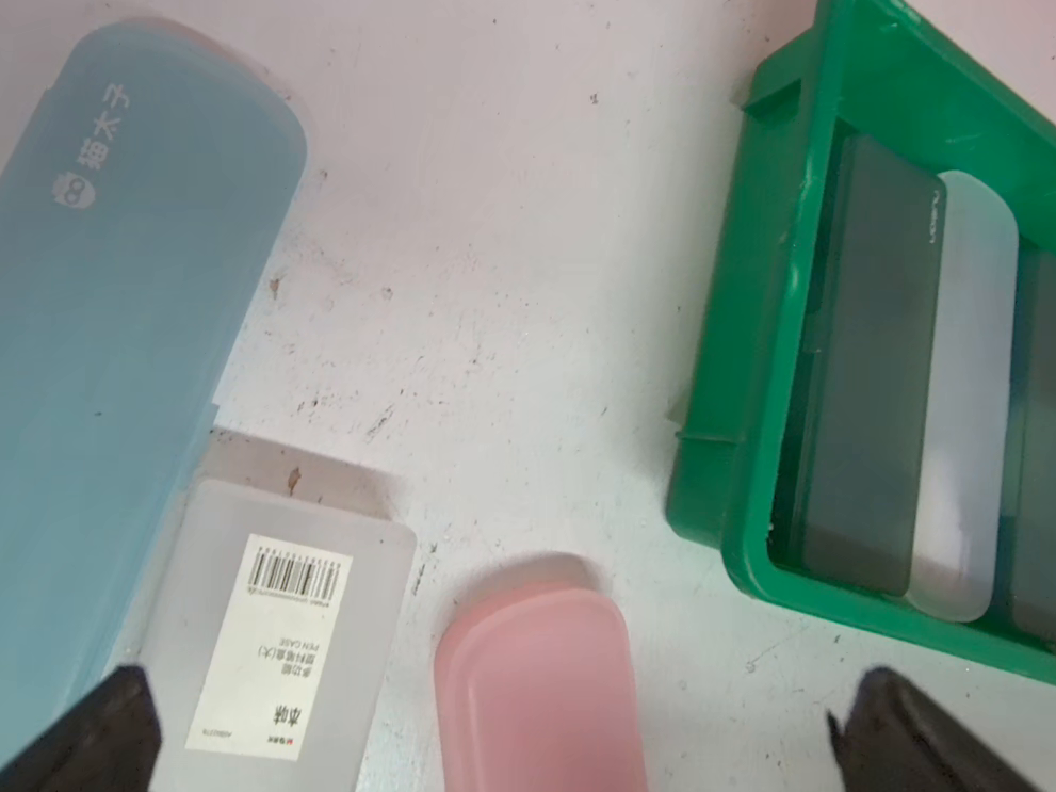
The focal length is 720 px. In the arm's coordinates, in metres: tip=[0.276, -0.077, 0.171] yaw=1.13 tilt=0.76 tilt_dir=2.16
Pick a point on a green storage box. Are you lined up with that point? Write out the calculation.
Green storage box: pixel (874, 73)
Spot straight below the gripper: (297, 553)
Gap right in the picture ~ 0.261 m
Gap up in the picture ~ 0.193 m
Picture right, in the arm's axes = (cos(yaw), sin(yaw)) = (cos(1.13), sin(1.13)) = (0.427, 0.904)
Picture up, in the arm's axes = (-sin(yaw), cos(yaw)) = (-0.904, 0.427)
Move = gap right * picture right + gap up * picture up = 0.261 * (0.427, 0.904) + 0.193 * (-0.904, 0.427) = (-0.063, 0.318) m
New position = tip + move = (0.276, -0.077) + (-0.063, 0.318) = (0.213, 0.241) m
Length of the move = sqrt((-0.063)**2 + 0.318**2) = 0.324 m
Lined up (within 0.02 m)? 0.324 >= 0.02, so no
